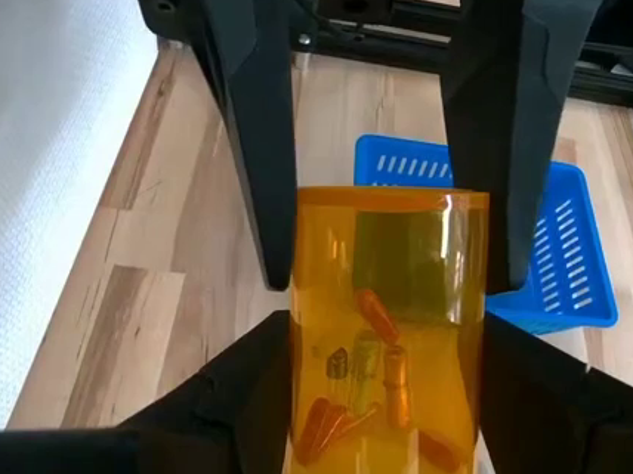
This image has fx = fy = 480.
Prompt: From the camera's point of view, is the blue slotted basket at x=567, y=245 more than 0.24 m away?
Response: Yep.

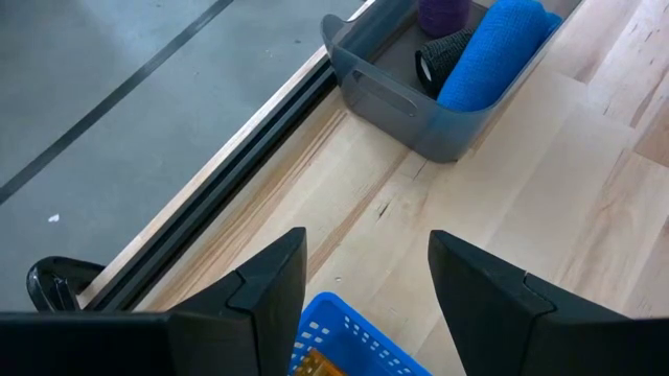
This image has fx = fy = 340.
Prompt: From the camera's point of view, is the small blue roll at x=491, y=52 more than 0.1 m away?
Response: Yep.

